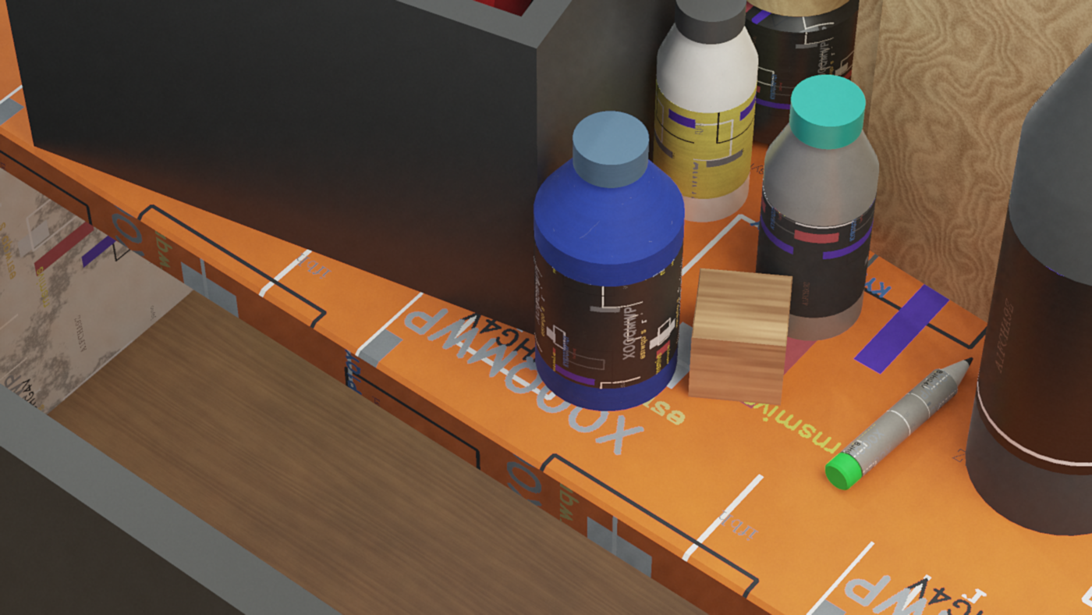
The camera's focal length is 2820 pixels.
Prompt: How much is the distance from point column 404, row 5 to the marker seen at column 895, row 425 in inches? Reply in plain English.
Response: The real-world distance between point column 404, row 5 and the marker seen at column 895, row 425 is approximately 10.6 inches.

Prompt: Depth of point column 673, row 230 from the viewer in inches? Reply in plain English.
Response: The z-distance from the camera to point column 673, row 230 is 44.5 inches.

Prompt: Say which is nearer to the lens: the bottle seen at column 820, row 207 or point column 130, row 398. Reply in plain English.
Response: Between point column 130, row 398 and the bottle seen at column 820, row 207, the nearer to the camera turns out to be the bottle seen at column 820, row 207.

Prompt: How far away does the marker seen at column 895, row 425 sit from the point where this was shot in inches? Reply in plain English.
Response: The distance between the lens and the marker seen at column 895, row 425 is 46.0 inches.

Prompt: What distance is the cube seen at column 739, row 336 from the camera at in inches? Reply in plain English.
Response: The distance from the camera to the cube seen at column 739, row 336 is 45.9 inches.

